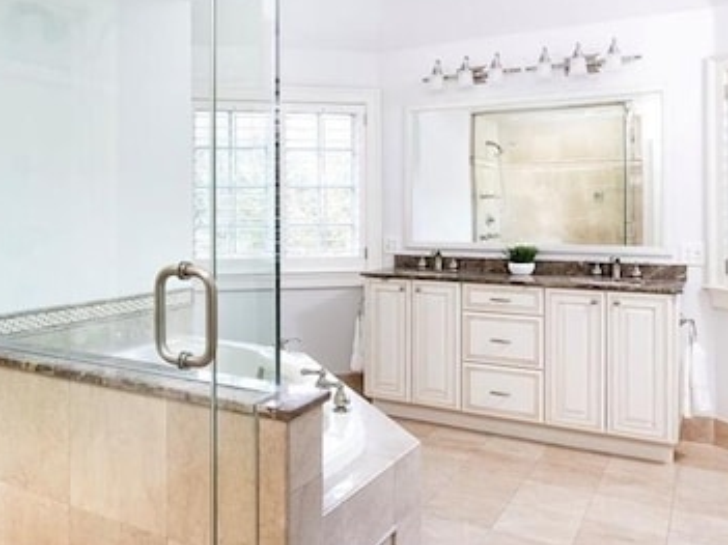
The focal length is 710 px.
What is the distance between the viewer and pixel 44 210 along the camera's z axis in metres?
2.23

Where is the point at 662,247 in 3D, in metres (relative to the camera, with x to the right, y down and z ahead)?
(1.58, -0.13, 4.05)

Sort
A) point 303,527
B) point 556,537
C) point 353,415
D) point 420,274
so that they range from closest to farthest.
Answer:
point 303,527
point 353,415
point 556,537
point 420,274

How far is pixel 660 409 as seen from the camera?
362 cm

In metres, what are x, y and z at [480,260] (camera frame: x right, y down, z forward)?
(0.70, -0.07, 4.53)

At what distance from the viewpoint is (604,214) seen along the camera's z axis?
426 centimetres

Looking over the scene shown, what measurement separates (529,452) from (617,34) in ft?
7.65

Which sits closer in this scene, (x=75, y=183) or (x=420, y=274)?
(x=75, y=183)

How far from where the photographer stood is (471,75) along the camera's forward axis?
4.46 m

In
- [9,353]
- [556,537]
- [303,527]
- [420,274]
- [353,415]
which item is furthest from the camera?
[420,274]

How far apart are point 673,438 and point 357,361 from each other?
5.86 ft

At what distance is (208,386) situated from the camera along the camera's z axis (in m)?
1.37

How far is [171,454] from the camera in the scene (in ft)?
4.45

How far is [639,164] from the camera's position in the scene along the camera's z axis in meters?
4.13

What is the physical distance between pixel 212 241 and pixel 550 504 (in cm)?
219

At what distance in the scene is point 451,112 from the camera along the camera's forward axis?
15.1 feet

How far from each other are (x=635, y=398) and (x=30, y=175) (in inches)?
117

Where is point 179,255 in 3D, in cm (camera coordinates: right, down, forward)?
(-47, -4, 176)

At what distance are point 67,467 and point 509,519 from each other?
1.99 metres

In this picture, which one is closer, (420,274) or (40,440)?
(40,440)

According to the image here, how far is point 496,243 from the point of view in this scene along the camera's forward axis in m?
4.53

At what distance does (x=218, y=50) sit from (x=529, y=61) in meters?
3.15

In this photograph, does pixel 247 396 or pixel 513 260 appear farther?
pixel 513 260
